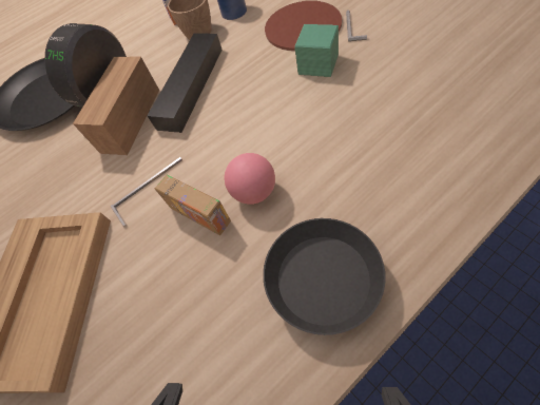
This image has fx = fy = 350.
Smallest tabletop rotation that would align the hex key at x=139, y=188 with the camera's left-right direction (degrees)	39°
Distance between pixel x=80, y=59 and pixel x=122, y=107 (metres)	0.061 metres
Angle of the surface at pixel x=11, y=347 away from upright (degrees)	89°
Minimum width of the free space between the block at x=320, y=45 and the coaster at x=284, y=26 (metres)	0.006 metres
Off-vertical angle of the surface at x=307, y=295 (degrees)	90°
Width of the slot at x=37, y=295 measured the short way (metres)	0.041 metres
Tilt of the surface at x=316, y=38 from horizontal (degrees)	0°
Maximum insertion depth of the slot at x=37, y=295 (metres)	0.008 metres
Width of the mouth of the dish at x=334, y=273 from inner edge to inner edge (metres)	0.082 metres
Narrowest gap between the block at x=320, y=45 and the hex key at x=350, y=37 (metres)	0.024 metres
